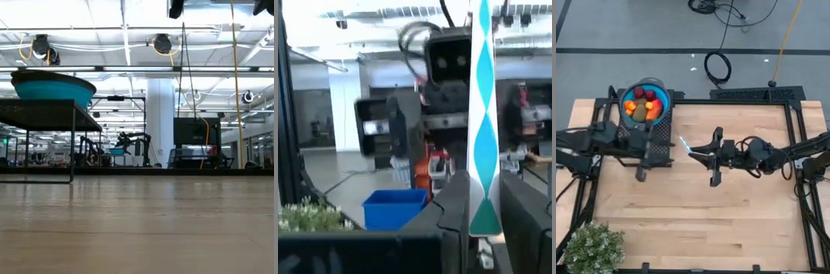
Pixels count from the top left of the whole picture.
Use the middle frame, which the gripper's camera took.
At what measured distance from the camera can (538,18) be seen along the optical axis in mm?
4170

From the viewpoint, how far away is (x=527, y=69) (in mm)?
4606

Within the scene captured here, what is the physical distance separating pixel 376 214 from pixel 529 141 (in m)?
2.200

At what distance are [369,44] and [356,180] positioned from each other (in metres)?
2.689

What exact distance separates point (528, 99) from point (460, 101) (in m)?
0.063

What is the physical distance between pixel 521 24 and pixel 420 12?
1895 mm

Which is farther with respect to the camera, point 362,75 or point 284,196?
point 362,75

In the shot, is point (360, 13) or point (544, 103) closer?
point (544, 103)

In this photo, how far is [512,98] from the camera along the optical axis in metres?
0.192

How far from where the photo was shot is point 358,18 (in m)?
4.090

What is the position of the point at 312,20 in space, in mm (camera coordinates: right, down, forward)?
(-1608, -1873, 4260)

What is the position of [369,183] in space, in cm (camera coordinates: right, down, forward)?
(-70.5, 74.4, 413.4)

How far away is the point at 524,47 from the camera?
179.58 inches

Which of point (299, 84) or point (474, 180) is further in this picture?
point (299, 84)

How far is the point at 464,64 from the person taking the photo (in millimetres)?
232

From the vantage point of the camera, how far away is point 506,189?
81 mm

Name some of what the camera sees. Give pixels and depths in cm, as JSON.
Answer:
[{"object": "thin white-and-blue pen", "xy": [481, 114], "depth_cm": 9.9}]

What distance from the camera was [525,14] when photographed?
3.940 m
